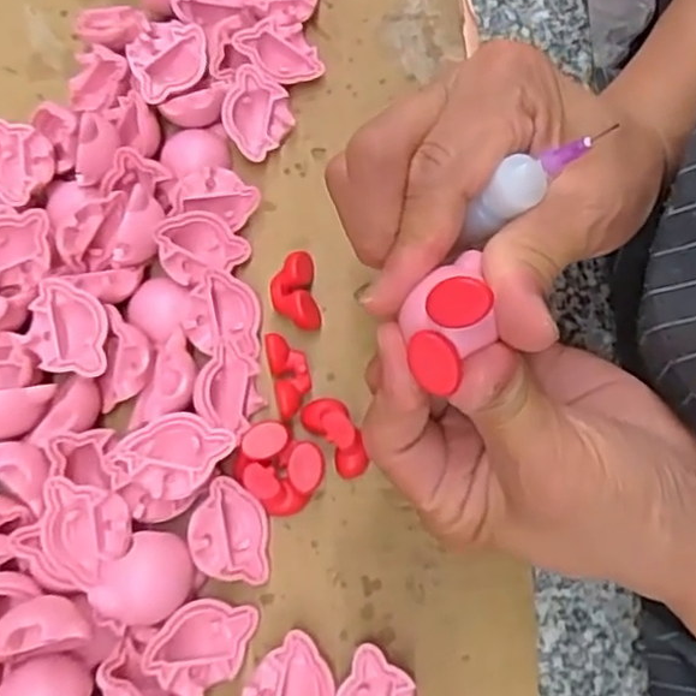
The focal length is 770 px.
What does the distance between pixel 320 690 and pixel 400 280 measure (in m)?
0.147

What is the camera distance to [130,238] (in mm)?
295

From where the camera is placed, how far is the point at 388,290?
0.210 meters

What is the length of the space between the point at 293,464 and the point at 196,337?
0.198ft

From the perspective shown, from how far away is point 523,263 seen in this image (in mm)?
204

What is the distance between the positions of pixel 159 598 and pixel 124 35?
220 mm

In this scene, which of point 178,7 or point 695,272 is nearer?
point 695,272

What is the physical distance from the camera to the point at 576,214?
0.209 metres

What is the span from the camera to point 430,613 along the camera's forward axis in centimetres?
28.7

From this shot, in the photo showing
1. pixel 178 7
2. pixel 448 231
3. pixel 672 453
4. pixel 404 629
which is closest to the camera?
pixel 448 231

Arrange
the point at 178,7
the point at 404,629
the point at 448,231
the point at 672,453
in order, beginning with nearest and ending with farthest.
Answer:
the point at 448,231 < the point at 672,453 < the point at 404,629 < the point at 178,7

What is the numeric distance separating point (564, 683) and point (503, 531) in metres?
0.079

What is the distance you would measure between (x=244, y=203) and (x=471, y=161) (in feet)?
0.430

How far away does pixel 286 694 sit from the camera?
0.276 meters

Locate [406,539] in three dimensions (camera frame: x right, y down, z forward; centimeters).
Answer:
(2.3, 6.8, 29.2)

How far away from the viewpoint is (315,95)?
13.01 inches

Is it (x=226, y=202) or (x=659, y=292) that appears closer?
(x=659, y=292)

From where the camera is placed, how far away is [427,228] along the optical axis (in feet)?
0.678

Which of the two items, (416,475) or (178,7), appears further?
(178,7)

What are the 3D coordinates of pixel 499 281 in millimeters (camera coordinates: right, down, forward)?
(41, -18, 204)

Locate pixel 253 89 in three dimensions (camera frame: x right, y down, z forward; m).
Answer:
(-0.039, -0.109, 0.316)

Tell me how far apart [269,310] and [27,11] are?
7.24 inches

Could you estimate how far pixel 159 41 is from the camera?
0.321 meters
